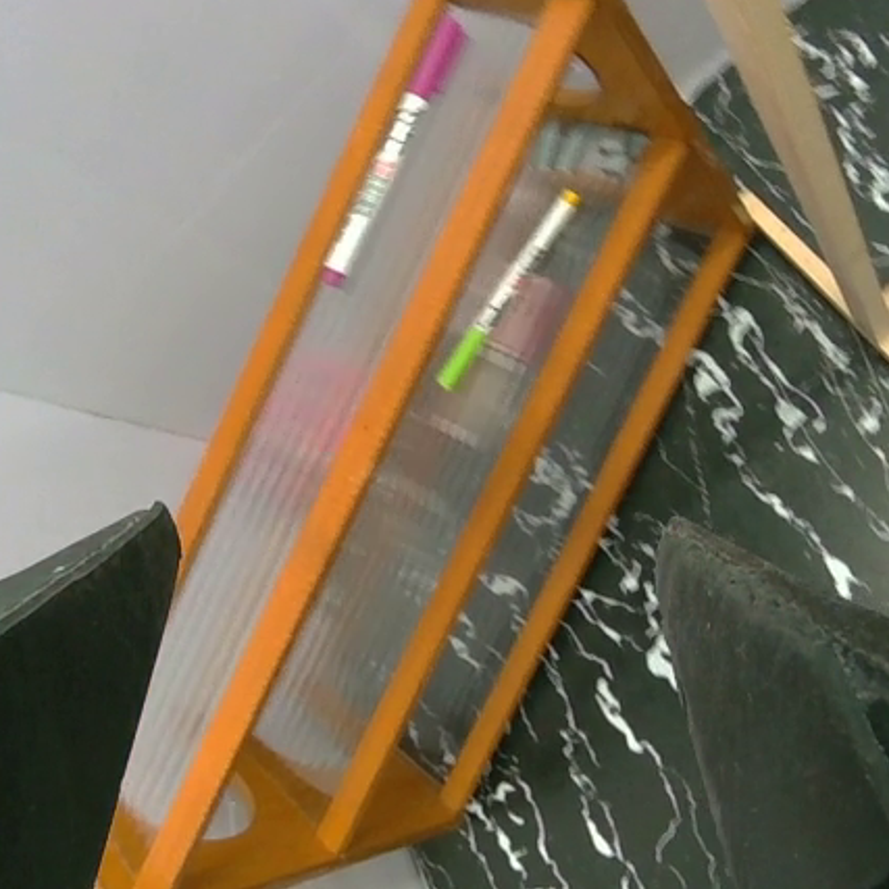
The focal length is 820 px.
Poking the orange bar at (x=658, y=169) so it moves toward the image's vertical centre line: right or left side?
right
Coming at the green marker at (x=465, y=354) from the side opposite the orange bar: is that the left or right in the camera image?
left
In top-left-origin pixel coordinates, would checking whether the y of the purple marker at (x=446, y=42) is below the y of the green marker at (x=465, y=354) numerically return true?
yes
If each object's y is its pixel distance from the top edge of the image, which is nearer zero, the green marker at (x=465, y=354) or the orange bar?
the orange bar
